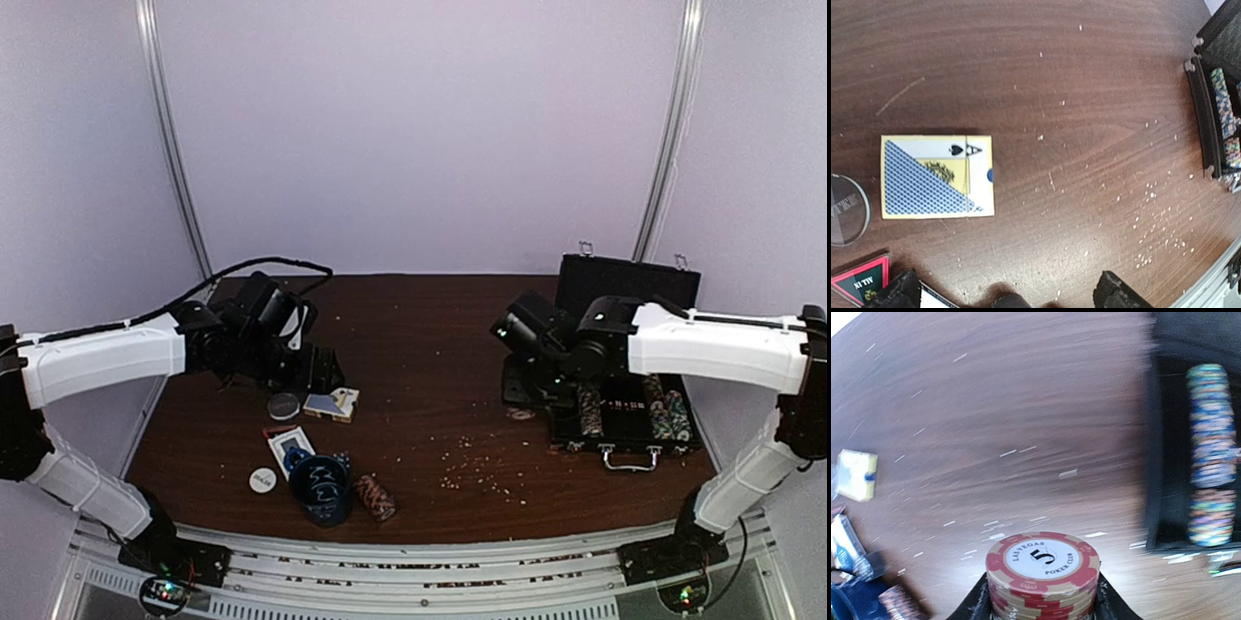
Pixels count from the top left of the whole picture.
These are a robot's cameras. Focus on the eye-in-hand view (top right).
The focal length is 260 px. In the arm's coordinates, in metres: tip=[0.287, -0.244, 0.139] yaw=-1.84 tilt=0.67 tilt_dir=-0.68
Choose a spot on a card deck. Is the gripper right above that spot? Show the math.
Card deck: at (936, 176)
Going straight down, the gripper lands at: (963, 239)
Gap right in the image ≈ -0.025 m
Gap up in the image ≈ 0.052 m
Image right, in the arm's axes = (cos(yaw), sin(yaw)) = (cos(-1.84), sin(-1.84)) = (-0.266, -0.964)
Image up, in the arm's axes = (-sin(yaw), cos(yaw)) = (0.964, -0.266)
Move = gap right × image right + gap up × image up = -0.025 × (-0.266, -0.964) + 0.052 × (0.964, -0.266) = (0.057, 0.010) m
Target = tip + move = (0.287, -0.244) + (0.057, 0.010) = (0.344, -0.234) m
Length of the move = √(0.057² + 0.010²) = 0.058 m
Lined up (within 0.02 m)? 0.058 ≥ 0.02, so no
